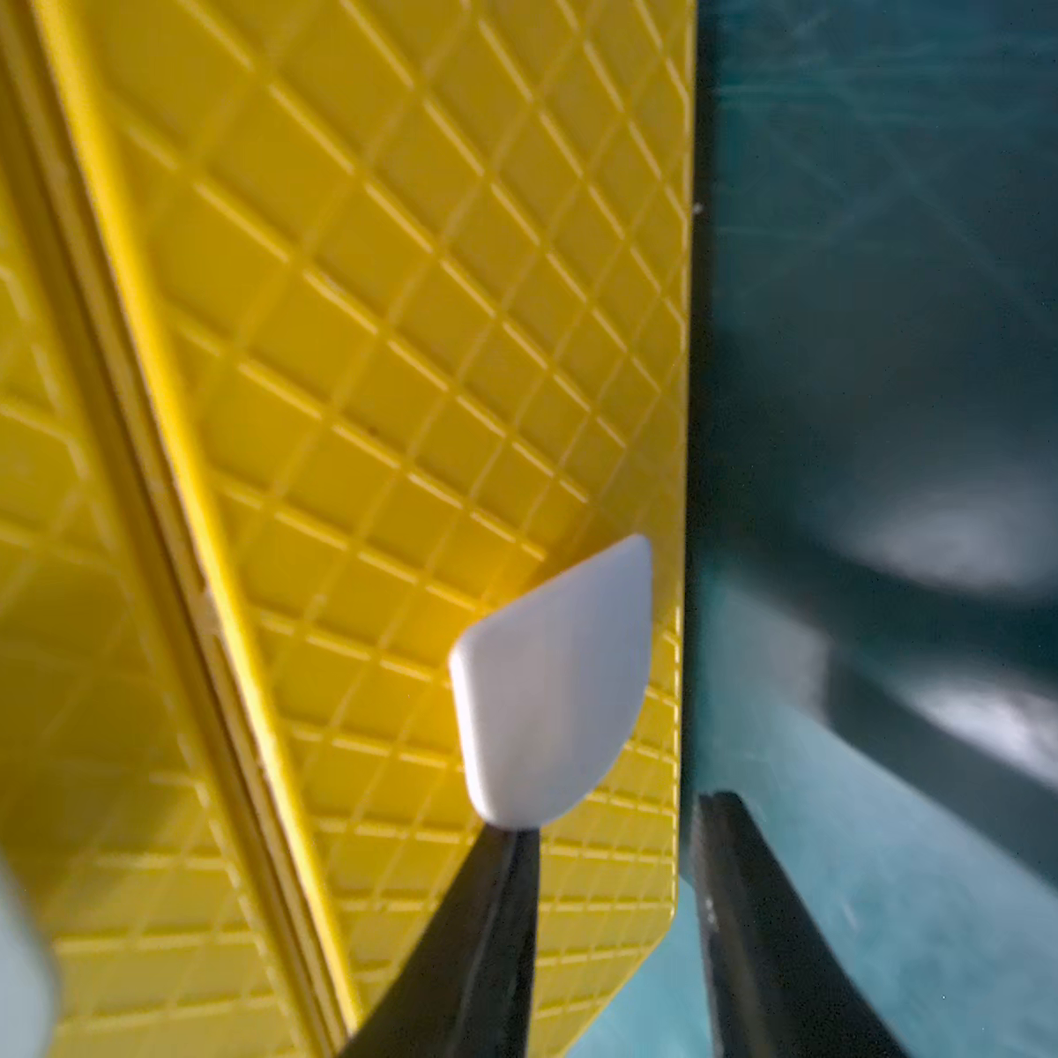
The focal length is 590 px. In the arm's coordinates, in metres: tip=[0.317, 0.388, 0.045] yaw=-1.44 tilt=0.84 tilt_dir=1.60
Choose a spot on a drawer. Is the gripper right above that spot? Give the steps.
Drawer: pixel (414, 367)
Where the gripper would land: (754, 741)
Error right in the picture ≈ -0.022 m
Error up in the picture ≈ 0.069 m
Picture right, in the arm's axes = (cos(yaw), sin(yaw)) = (cos(-1.44), sin(-1.44)) = (0.130, -0.991)
Picture up, in the arm's axes = (-sin(yaw), cos(yaw)) = (0.991, 0.130)
Move = error right × picture right + error up × picture up = -0.022 × (0.130, -0.991) + 0.069 × (0.991, 0.130) = (0.066, 0.031) m
Goal = tip + move = (0.317, 0.388) + (0.066, 0.031) = (0.383, 0.419) m
Distance to move = √(0.066² + 0.031²) = 0.073 m
Lined up (within 0.02 m)? 0.073 ≥ 0.02, so no
